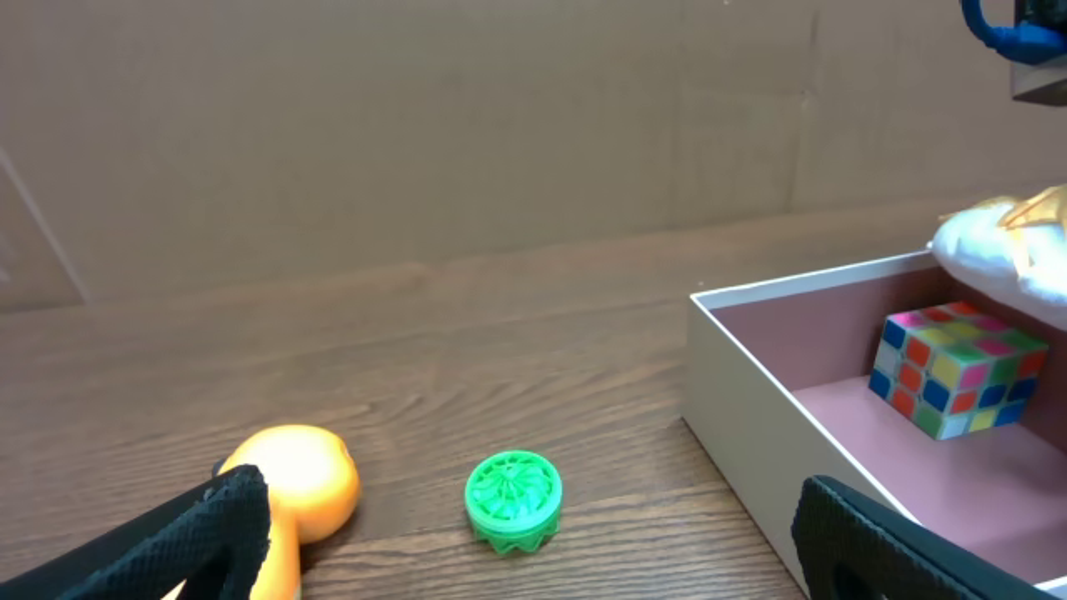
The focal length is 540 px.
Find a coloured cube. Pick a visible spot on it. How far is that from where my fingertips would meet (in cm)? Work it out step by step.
Where the fingertips would meet: at (531, 493), depth ≈ 9.5 cm
Coloured cube: at (959, 367), depth ≈ 29.1 cm
Ahead = object depth - fingertip depth = 29.1 - 9.5 = 19.6 cm
Right of the fingertips ≈ 23.1 cm
Down from the fingertips ≈ 0.2 cm
Straight-line distance = √(ahead² + right² + down²) = √(19.6² + 23.1² + 0.2²) = 30.3 cm
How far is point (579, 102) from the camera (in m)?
0.542
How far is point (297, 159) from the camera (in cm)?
52.7
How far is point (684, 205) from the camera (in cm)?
61.6
